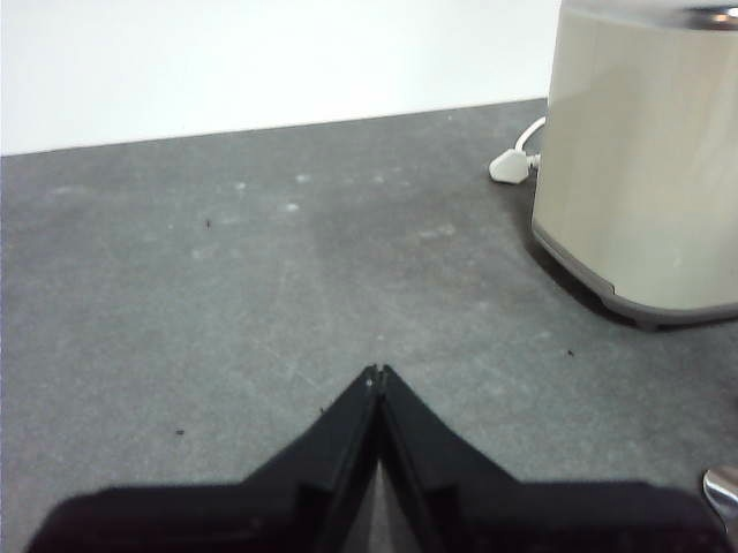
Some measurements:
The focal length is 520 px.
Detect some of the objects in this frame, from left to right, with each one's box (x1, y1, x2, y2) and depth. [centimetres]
1. white power plug: [489, 118, 545, 184]; 50.9 cm
2. cream toaster: [532, 0, 738, 326]; 28.1 cm

